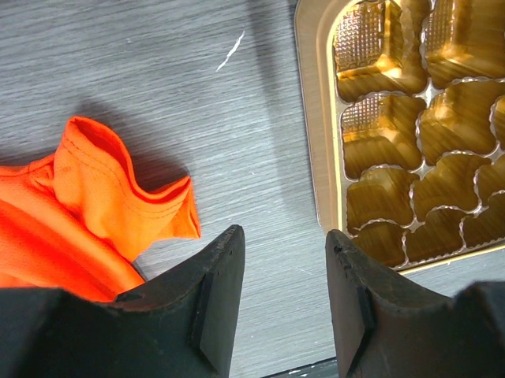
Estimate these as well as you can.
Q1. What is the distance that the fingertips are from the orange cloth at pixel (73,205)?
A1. 13.8 centimetres.

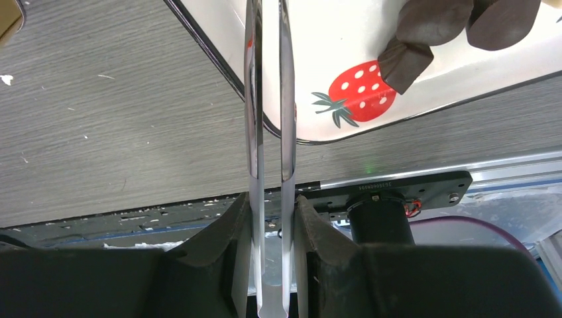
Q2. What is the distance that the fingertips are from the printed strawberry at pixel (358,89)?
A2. 10.4 centimetres.

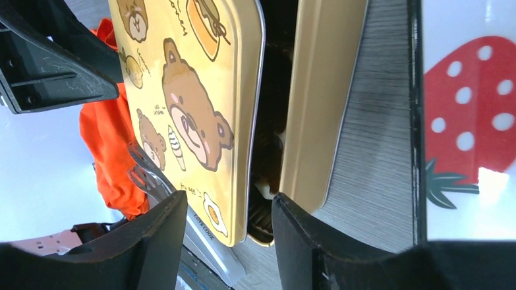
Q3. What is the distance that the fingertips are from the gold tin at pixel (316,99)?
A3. 7.0 centimetres.

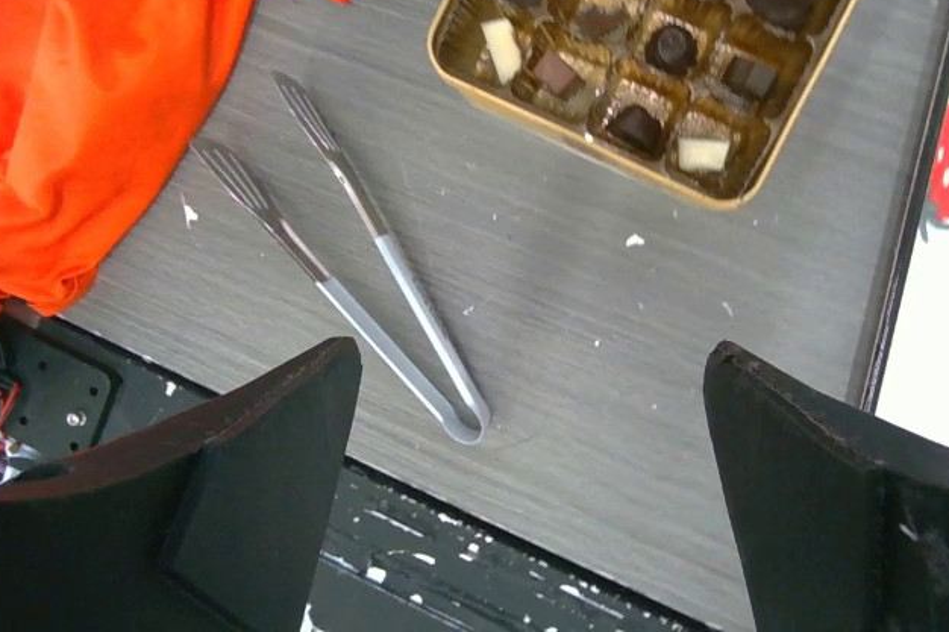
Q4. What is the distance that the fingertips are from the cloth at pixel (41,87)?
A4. 36.5 centimetres.

